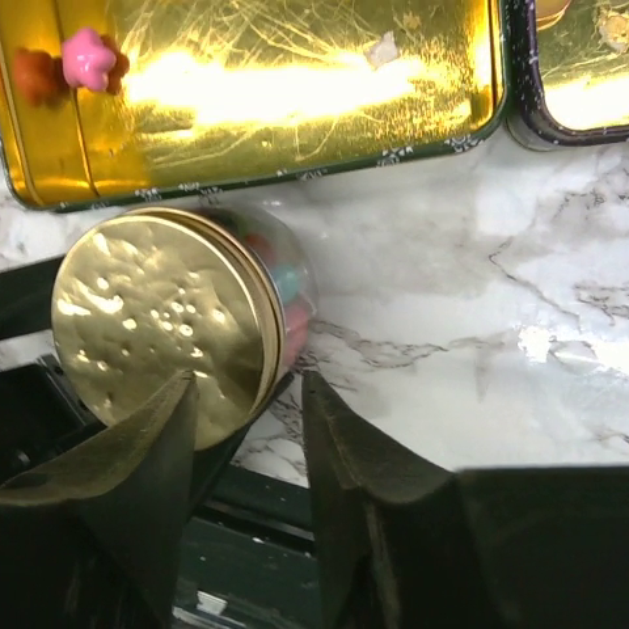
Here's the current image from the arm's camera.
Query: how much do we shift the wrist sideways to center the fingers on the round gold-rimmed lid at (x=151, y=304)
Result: Left by 32 millimeters
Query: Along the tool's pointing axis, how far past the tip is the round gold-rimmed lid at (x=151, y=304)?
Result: 29 millimeters
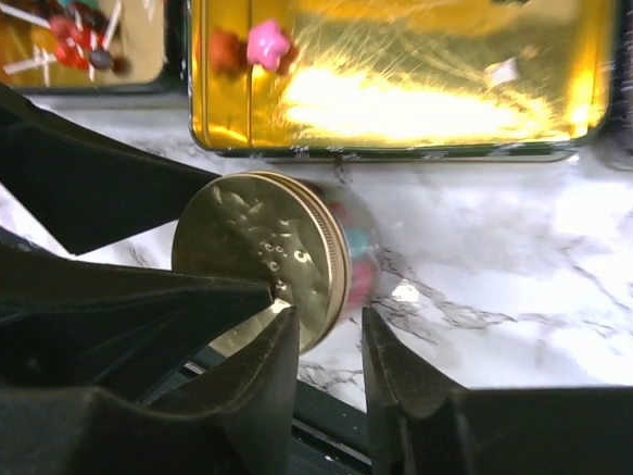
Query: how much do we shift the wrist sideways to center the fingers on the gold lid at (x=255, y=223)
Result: Left by 31 millimeters
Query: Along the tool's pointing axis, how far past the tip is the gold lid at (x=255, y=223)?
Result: 43 millimeters
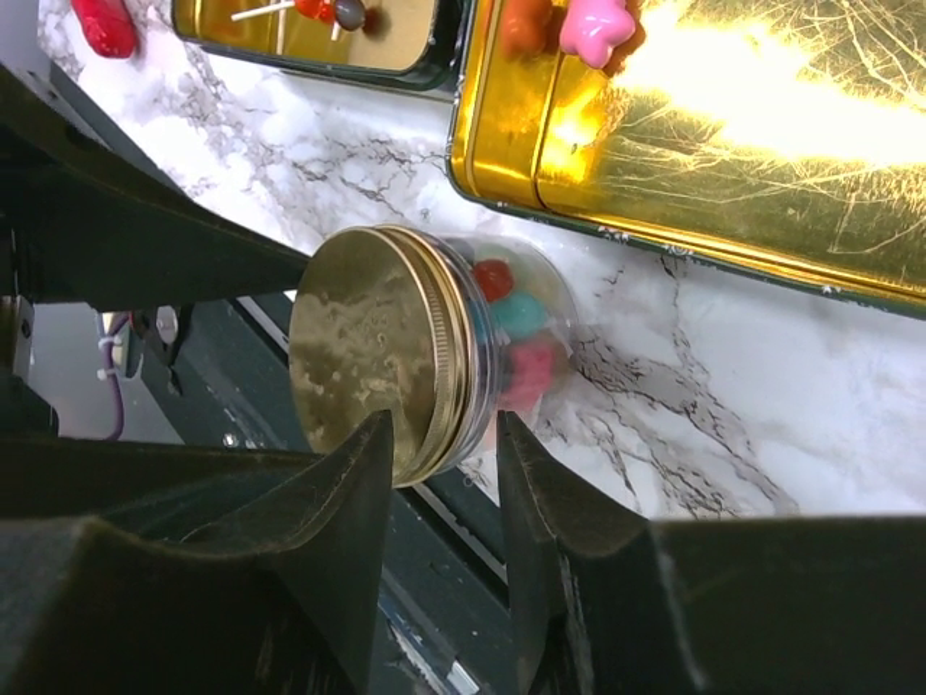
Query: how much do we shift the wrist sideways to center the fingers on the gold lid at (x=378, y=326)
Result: Left by 20 millimeters
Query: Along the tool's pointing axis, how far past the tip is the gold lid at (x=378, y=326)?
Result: 34 millimeters
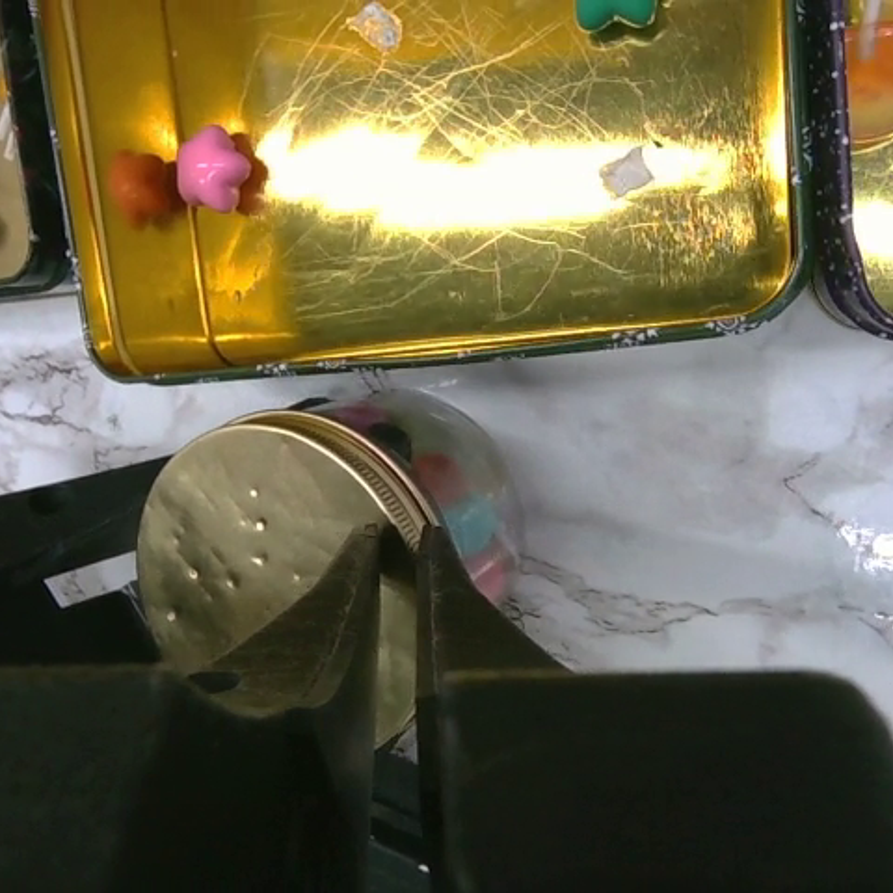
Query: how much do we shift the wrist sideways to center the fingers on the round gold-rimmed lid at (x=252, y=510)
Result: Left by 34 millimeters
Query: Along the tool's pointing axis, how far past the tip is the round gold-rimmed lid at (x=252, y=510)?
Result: 14 millimeters
